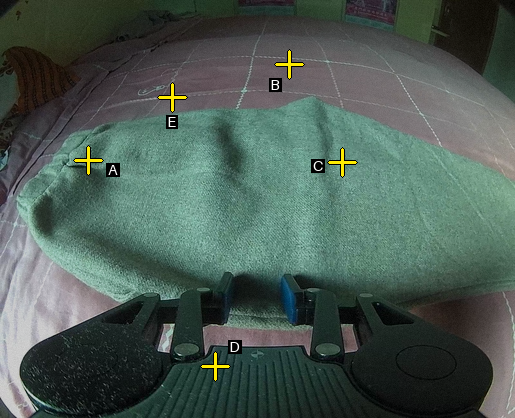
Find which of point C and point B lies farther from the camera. point B
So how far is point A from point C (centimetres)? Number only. 26.5
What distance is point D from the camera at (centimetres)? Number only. 5.6
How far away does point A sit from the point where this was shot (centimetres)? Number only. 20.3
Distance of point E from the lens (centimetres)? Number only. 36.1
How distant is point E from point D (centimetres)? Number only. 42.4
